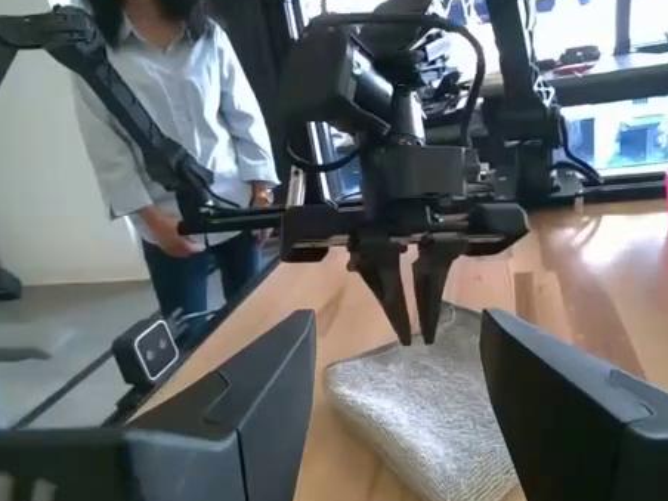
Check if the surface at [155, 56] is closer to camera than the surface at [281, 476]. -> No.
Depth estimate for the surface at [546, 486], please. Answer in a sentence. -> The surface at [546, 486] sits 0.078 m from the camera.
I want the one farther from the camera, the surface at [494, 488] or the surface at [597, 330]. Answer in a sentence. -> For the surface at [494, 488] versus the surface at [597, 330], the deeper object is the surface at [597, 330].
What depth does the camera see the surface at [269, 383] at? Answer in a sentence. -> The surface at [269, 383] sits 0.071 m from the camera.
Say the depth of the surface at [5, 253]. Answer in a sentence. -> The scene depth at the surface at [5, 253] is 2.466 m.
